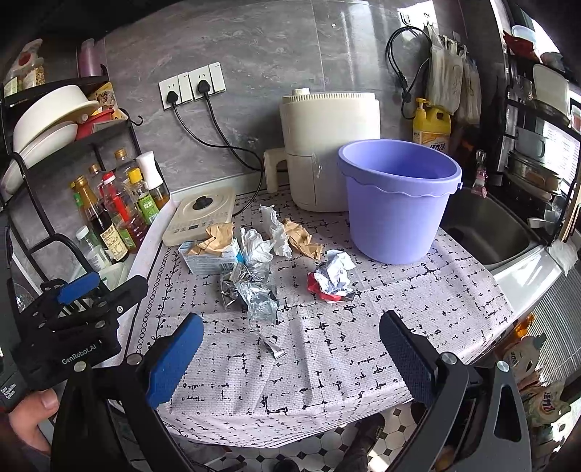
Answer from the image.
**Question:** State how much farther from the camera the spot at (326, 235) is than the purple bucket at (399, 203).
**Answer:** 18.0cm

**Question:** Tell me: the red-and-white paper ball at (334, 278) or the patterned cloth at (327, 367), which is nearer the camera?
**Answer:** the patterned cloth

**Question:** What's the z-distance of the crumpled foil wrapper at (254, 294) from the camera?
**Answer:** 27.8cm

